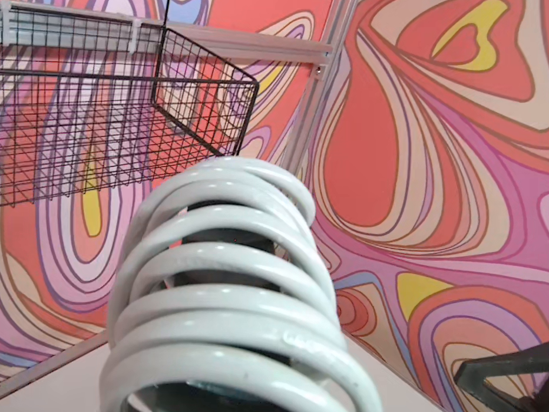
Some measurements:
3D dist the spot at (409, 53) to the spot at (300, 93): 19.8 cm
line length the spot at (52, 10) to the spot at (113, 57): 11.2 cm
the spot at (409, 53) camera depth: 72.3 cm
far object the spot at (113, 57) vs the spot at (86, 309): The spot at (86, 309)
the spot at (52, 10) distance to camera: 34.2 cm
